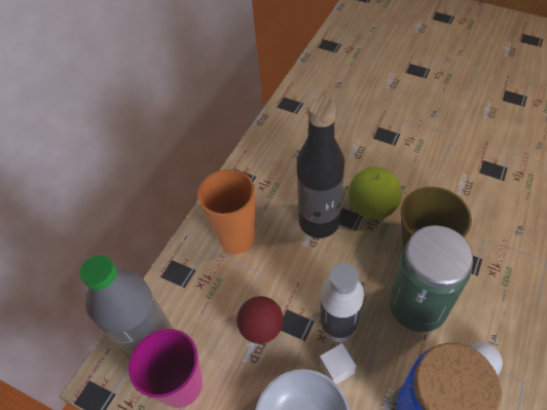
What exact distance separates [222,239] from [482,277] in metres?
0.35

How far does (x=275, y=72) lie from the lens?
1814 mm

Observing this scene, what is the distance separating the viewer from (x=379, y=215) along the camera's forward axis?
2.260 ft

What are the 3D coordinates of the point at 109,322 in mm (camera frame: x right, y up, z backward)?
(-160, -114, -513)

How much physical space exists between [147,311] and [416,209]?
37.3 centimetres

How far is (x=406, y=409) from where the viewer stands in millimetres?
521

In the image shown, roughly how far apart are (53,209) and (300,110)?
0.48 m

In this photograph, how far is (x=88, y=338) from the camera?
1.20m

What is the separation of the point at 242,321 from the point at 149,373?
0.12 m

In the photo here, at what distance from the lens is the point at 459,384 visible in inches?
18.81

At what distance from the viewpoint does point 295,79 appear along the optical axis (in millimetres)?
904

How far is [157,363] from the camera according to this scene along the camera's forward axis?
594 millimetres

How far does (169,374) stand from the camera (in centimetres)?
61.9

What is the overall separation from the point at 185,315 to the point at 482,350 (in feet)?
1.20

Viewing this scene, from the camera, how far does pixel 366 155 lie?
79.4 centimetres

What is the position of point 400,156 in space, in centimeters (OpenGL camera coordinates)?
(20.3, 7.7, -78.9)

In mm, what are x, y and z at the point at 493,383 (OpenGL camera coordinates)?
(211, -172, -476)
